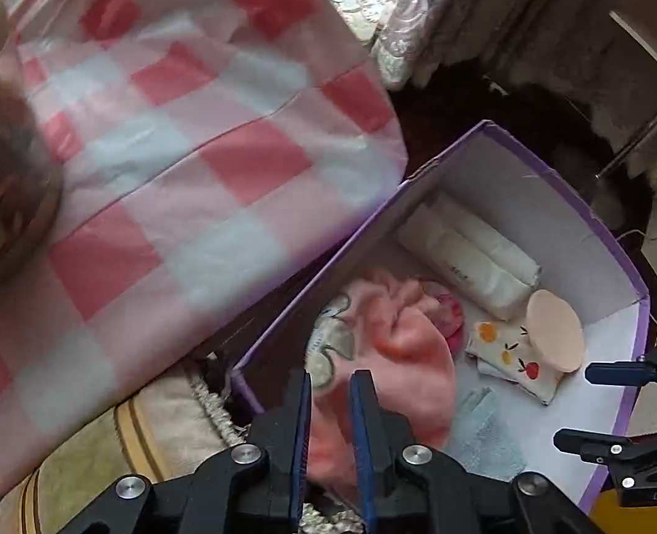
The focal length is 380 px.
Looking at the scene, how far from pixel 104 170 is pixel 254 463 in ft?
0.699

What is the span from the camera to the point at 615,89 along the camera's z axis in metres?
1.181

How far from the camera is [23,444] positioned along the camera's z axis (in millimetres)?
134

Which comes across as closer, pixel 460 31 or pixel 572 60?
pixel 460 31

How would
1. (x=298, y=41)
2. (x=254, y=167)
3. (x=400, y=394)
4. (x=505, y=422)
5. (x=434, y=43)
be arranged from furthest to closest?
(x=434, y=43), (x=505, y=422), (x=298, y=41), (x=254, y=167), (x=400, y=394)

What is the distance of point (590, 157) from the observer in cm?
135.5

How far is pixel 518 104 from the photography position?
1439 millimetres

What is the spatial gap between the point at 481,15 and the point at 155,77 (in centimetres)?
130.9

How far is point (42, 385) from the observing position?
0.150 metres

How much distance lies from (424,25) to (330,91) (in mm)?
858

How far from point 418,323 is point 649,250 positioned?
1.551 m

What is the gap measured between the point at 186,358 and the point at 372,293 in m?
0.115

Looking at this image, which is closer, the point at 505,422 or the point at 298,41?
the point at 298,41

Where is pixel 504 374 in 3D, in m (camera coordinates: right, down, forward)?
(0.162, 0.097, 0.313)

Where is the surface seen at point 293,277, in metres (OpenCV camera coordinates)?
(-0.020, 0.006, 0.219)

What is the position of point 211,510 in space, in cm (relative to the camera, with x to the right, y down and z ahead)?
(-2.2, 4.5, 5.9)

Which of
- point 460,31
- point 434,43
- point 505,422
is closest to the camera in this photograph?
point 505,422

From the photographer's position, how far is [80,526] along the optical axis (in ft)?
0.159

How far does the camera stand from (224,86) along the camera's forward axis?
0.835 feet

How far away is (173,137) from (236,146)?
0.143 feet

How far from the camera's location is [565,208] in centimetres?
31.0

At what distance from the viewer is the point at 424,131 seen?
46.56 inches
